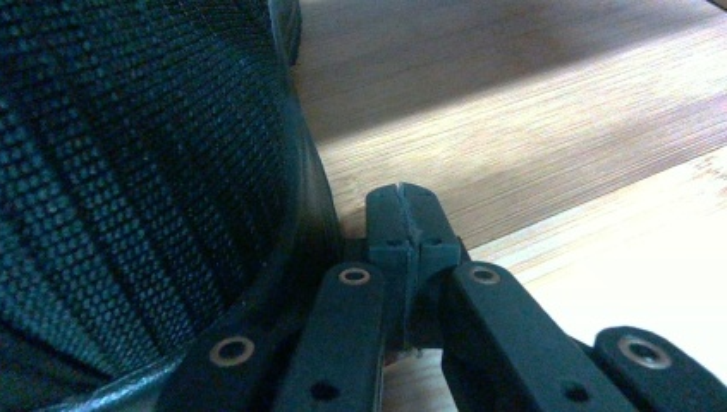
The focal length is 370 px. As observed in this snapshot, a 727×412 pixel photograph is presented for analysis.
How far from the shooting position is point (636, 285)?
11.0 centimetres

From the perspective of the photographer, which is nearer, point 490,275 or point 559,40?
point 490,275

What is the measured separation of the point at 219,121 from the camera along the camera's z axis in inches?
2.46

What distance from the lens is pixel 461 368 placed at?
0.068 meters

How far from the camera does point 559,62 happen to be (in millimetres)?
161

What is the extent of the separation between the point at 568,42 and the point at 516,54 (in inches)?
1.02

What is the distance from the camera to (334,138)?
14.2 centimetres

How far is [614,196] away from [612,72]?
0.214 ft

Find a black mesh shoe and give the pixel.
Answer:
[128, 187]

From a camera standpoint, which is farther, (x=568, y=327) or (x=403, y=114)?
(x=403, y=114)

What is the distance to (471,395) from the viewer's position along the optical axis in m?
0.065

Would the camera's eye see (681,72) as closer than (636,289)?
No

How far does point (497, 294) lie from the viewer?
2.49 inches

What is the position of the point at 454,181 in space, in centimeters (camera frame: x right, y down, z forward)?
(3.2, -0.9, 12.9)

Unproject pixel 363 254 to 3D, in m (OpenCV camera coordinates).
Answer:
(0.000, 0.011, 0.080)

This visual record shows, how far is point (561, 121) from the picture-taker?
143 mm

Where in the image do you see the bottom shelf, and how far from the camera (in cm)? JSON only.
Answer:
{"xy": [530, 129], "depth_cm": 14.1}

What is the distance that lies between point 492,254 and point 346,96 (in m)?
0.086

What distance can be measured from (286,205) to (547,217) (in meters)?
0.088
